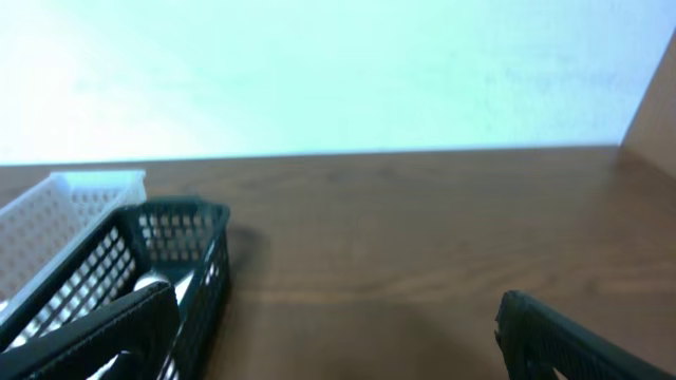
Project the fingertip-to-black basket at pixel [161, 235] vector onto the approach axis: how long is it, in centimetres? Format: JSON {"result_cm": 24.5}
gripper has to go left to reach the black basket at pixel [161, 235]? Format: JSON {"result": true}
